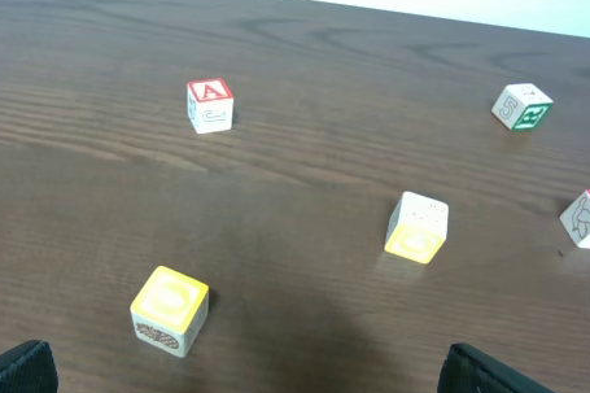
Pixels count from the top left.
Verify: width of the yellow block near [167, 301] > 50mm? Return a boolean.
false

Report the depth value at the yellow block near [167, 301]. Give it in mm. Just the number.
207

